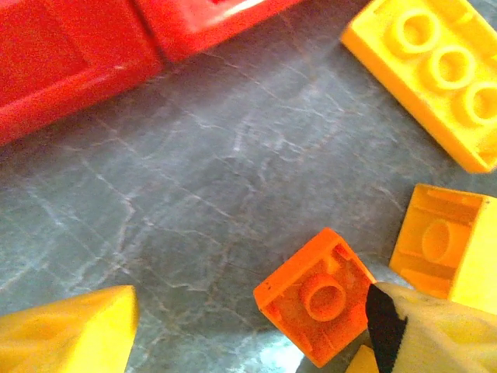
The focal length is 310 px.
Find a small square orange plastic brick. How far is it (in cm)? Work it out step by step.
Location: (313, 297)
Edges: (283, 332), (362, 264)
Span in pixels = √((362 − 283)² + (332 − 264)²) = 104 px
True span ≈ 3.2 cm
Depth = focal length × true span / span in pixels = 310 × 3.2 / 104 = 9.5 cm
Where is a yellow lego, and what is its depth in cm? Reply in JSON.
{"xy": [430, 50], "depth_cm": 9.7}
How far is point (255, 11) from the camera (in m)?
0.076
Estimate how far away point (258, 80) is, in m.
0.106
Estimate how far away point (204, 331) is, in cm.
10.8
